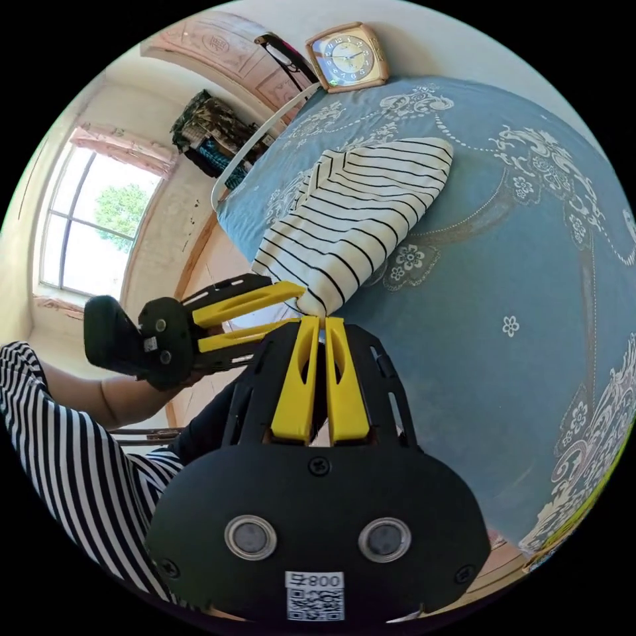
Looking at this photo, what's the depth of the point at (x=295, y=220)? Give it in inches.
12.7 inches
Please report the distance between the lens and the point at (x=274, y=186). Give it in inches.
18.7 inches
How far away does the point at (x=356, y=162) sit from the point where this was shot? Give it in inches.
11.3 inches
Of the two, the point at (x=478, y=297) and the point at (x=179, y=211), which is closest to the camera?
The point at (x=478, y=297)
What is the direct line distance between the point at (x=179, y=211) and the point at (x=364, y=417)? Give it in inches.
127.1 inches
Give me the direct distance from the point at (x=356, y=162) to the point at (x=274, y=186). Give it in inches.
11.9 inches
